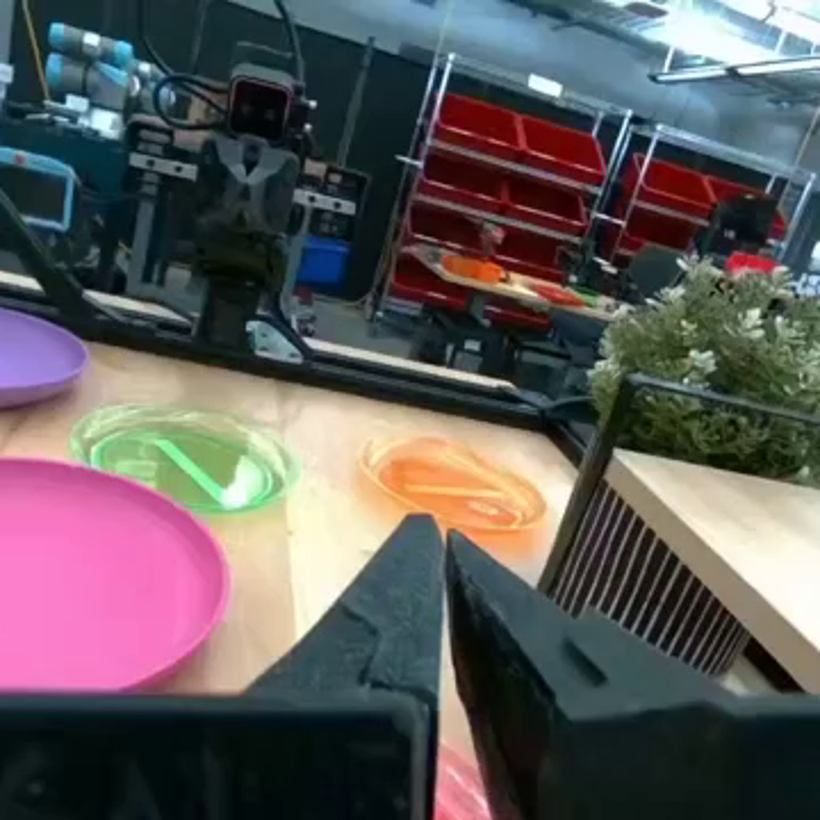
To tow the green plate at pixel column 210, row 458 further from the centre of the photo, which side of it should the rope be tied to, right or left? -> Left
Would the green plate at pixel column 210, row 458 be cut away before the middle if you cropped the photo bit by bit from its right side? -> No
